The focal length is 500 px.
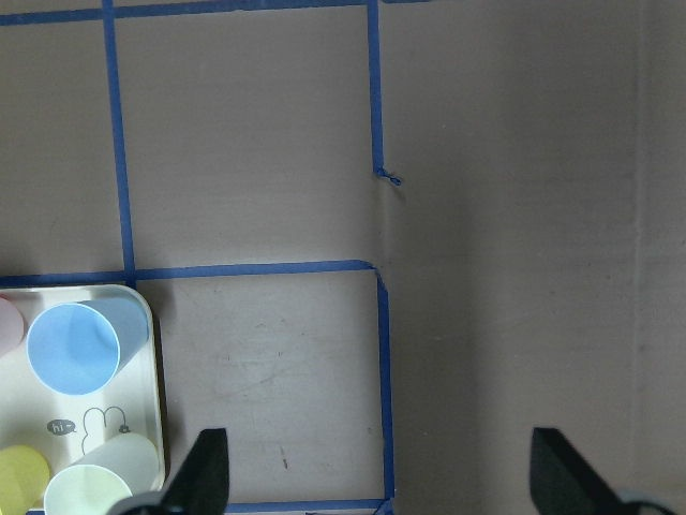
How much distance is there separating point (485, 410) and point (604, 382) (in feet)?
0.385

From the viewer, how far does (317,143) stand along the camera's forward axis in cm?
45.8

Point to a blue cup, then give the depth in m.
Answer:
(72, 346), 0.444 m

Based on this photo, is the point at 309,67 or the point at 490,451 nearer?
the point at 309,67

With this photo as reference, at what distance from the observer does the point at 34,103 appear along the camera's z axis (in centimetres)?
45.8

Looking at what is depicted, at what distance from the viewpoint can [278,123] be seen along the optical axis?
1.498 feet

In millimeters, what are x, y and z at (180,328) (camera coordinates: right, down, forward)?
(-161, 69, 478)

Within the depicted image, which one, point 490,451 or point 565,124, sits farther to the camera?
point 490,451

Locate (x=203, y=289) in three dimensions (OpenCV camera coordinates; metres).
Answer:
(-0.138, 0.031, 0.474)

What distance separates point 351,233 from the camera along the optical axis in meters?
0.466

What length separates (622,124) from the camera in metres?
0.453

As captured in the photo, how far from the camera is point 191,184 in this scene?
18.25 inches

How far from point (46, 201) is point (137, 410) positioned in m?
0.219

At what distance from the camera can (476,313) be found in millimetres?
472

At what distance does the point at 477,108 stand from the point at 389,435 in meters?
0.321

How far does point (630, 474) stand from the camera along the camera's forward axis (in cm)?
48.8

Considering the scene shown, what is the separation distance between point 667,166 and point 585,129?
3.32 inches
